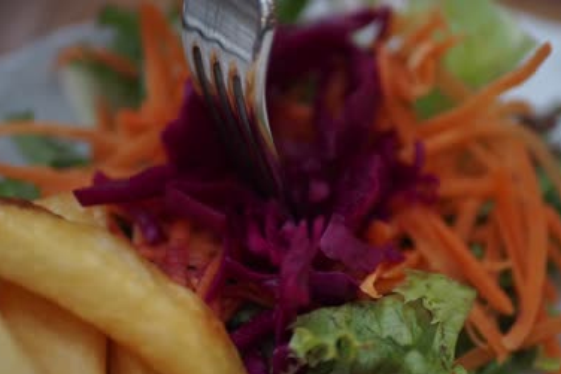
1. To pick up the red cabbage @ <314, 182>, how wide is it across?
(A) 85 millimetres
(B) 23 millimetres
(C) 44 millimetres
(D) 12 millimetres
(A) 85 millimetres
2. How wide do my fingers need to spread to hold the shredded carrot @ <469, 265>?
4 millimetres
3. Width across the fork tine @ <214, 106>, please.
3 millimetres
